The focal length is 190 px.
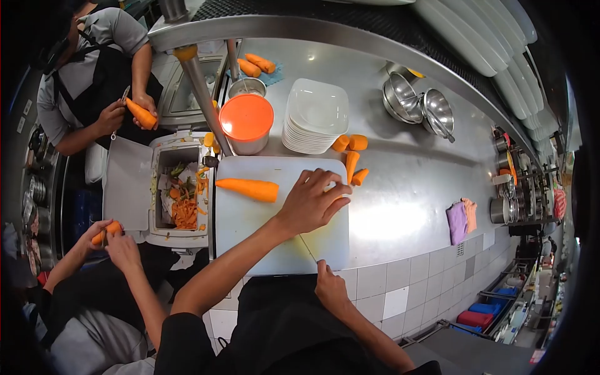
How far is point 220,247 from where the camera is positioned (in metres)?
0.502

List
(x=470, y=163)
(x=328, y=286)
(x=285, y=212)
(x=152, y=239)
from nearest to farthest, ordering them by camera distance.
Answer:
1. (x=285, y=212)
2. (x=328, y=286)
3. (x=152, y=239)
4. (x=470, y=163)

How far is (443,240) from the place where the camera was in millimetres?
663

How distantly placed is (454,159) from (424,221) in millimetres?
441

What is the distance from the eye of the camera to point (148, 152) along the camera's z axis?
64.4 cm

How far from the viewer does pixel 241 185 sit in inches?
19.36

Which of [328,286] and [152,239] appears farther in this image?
[152,239]

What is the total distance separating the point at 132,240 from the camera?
0.373 meters

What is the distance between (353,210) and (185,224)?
0.757 m

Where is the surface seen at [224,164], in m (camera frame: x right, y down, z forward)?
(-0.206, -0.089, 0.536)

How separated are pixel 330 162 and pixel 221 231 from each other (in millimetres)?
392

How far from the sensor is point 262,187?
0.507 meters

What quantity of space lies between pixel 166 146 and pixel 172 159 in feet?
1.347

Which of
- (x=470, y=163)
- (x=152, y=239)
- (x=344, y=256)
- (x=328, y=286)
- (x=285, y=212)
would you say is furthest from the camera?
(x=470, y=163)

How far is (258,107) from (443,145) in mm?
902

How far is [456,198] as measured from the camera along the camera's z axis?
714 millimetres

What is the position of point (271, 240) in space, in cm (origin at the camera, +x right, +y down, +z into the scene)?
(-4.1, 8.3, 34.0)

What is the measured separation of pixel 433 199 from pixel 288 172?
0.646 metres

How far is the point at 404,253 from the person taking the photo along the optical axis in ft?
2.054

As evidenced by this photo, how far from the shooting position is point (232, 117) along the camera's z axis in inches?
17.40

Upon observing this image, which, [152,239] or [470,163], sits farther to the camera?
[470,163]

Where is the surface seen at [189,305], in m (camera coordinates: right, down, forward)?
(-0.175, 0.186, 0.247)
